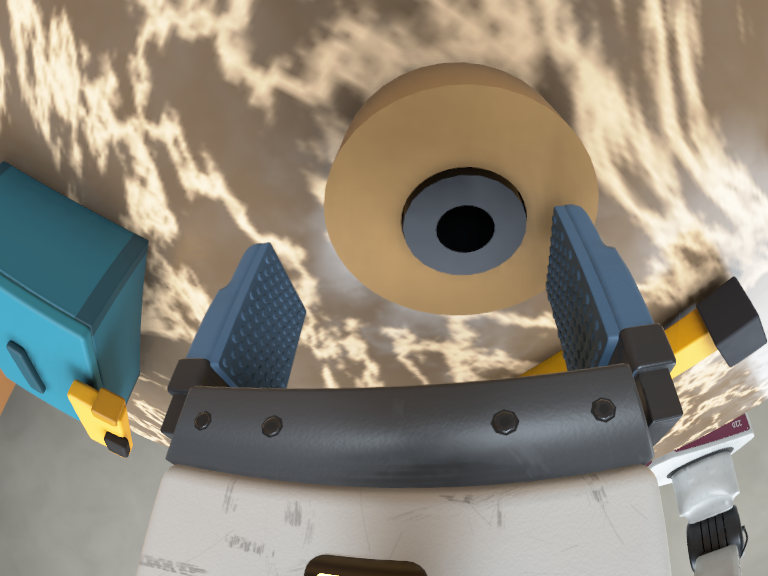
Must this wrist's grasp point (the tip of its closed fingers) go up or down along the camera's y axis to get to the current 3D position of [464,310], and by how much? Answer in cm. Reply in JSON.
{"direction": "down", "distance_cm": 1.9}

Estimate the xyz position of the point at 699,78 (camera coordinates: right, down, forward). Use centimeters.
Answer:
(13.9, -9.2, 10.6)

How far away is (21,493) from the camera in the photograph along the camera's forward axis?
144.7 cm

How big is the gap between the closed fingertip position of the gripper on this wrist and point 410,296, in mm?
39

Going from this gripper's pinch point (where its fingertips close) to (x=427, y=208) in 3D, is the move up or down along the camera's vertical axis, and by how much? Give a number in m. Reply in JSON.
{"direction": "up", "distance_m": 0.020}

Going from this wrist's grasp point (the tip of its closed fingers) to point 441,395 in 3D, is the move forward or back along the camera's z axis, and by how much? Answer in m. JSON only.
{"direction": "back", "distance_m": 0.066}

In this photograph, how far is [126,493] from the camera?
1971mm

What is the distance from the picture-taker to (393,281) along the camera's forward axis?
0.16 m

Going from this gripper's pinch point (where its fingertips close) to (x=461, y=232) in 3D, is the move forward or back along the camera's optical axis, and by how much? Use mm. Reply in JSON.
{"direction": "forward", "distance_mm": 20}

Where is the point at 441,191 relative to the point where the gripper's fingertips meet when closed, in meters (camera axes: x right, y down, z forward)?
(0.009, -0.025, -0.007)

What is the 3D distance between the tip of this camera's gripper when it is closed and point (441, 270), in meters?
0.02

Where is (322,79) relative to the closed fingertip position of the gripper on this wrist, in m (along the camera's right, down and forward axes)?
(-0.035, -0.075, 0.002)

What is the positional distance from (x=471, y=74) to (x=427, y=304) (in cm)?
10.0

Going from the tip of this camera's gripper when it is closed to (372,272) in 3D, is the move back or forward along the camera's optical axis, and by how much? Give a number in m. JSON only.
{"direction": "forward", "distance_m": 0.029}

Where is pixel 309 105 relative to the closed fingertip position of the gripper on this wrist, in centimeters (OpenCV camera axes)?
(-4.1, -6.7, 1.1)

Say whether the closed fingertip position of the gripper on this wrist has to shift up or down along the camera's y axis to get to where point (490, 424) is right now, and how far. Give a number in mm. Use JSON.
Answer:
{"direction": "down", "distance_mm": 31}

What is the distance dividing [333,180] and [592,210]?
98 millimetres

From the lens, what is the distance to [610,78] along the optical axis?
118 millimetres

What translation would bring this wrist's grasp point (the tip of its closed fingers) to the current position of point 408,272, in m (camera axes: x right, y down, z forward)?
(0.000, 0.002, 0.027)

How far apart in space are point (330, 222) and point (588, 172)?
0.321 ft
